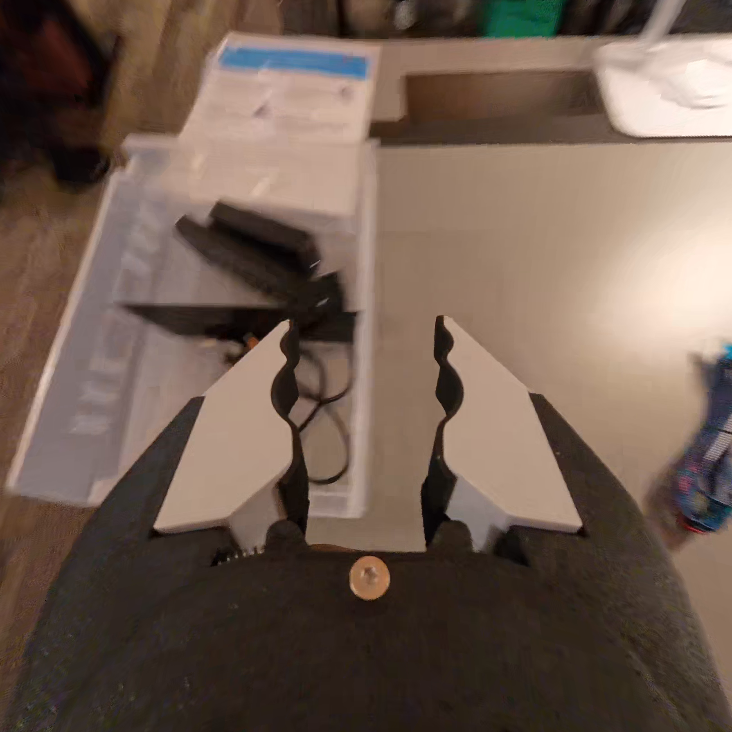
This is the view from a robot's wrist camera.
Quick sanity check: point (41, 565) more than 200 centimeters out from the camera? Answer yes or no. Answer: No
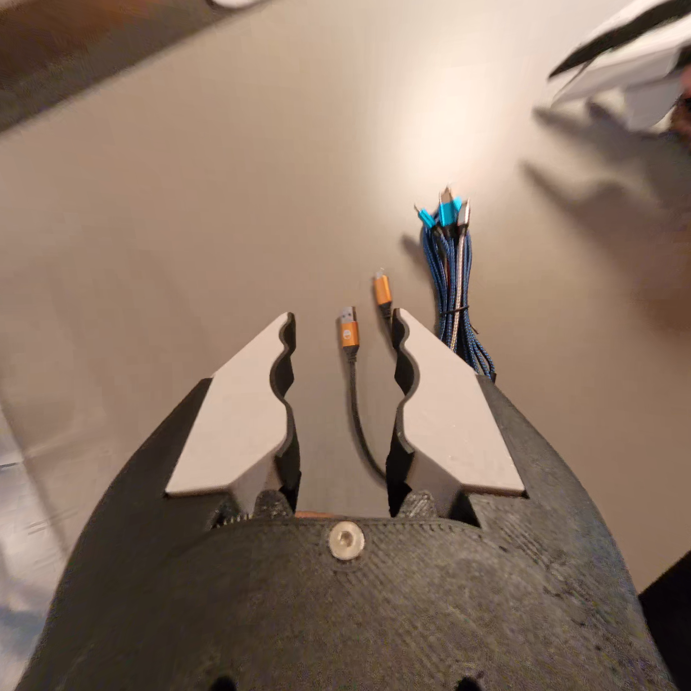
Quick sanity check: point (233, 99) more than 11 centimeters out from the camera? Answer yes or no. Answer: Yes
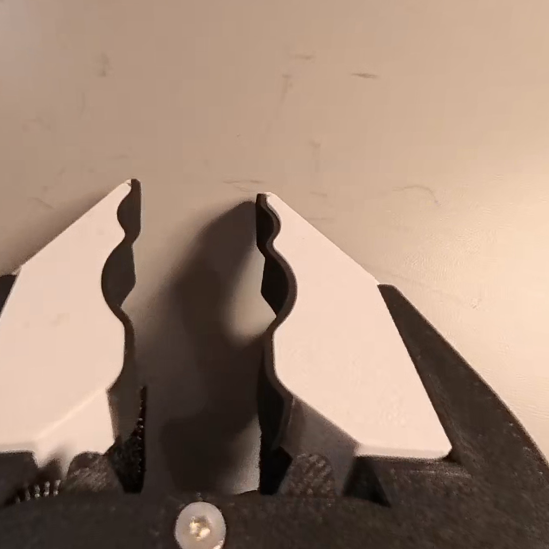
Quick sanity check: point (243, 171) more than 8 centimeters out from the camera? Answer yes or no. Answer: Yes
